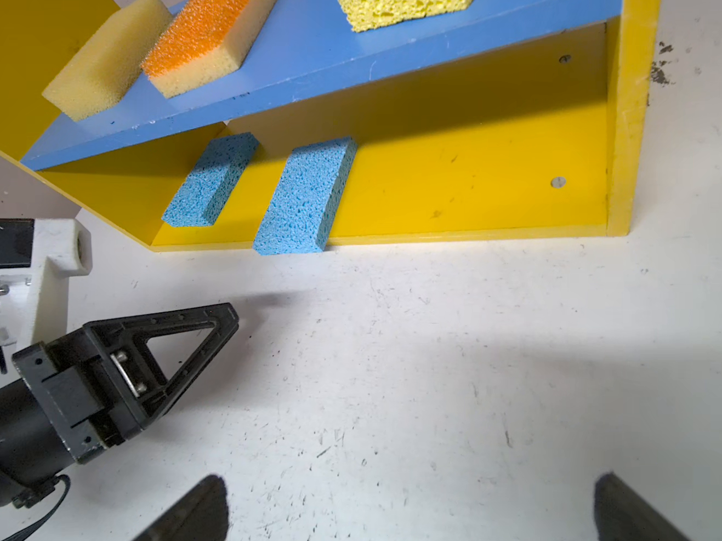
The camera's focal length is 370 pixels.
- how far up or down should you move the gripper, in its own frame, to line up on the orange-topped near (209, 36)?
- up 11.2cm
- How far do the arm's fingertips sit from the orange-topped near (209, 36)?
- 25.2cm
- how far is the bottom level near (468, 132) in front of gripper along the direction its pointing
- 27.7cm
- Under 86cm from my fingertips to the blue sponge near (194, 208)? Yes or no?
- yes
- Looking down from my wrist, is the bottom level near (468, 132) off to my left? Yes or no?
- no
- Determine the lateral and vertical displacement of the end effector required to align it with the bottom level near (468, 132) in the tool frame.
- right 4.8cm / up 5.4cm
